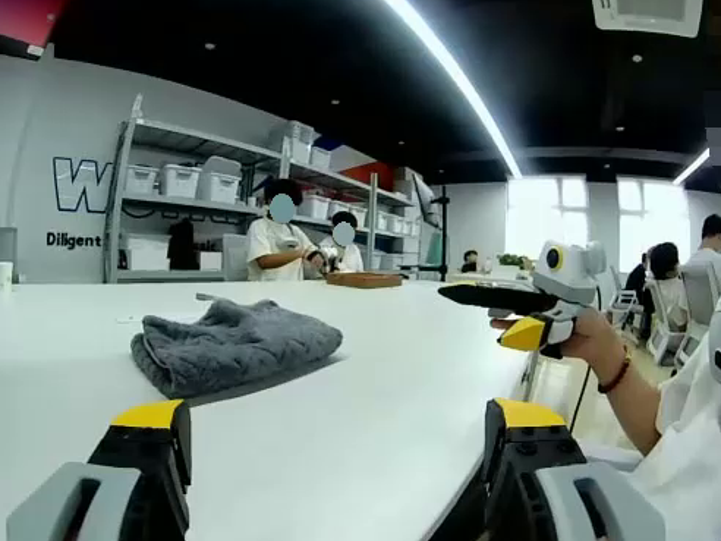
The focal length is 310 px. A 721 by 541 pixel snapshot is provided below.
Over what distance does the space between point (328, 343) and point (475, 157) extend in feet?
17.791

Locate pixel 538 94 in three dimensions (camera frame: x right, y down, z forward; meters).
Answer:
(2.188, -2.072, 2.835)

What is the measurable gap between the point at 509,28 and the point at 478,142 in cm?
259.0

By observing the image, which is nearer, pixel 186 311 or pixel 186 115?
pixel 186 311

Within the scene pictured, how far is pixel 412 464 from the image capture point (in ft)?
0.632

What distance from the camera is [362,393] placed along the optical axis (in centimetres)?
31.4

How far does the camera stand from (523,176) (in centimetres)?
509.5

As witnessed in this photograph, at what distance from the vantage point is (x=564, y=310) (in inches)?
12.25

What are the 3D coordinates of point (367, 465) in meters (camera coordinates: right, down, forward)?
(0.007, 0.138, 0.189)

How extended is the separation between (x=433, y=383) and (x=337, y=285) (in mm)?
1122

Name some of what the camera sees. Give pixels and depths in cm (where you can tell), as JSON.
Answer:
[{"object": "folded towel", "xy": [236, 345], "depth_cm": 31.6}, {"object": "paper cup", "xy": [3, 276]}, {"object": "white table", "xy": [343, 459], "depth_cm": 19.5}]

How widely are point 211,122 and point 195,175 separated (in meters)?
1.057

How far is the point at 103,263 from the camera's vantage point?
1.962 metres

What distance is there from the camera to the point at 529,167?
4.944 m

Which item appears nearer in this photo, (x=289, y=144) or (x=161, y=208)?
(x=161, y=208)

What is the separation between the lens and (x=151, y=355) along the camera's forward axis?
0.929 feet

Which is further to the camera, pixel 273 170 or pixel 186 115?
pixel 273 170

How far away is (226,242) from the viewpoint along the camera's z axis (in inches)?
75.36
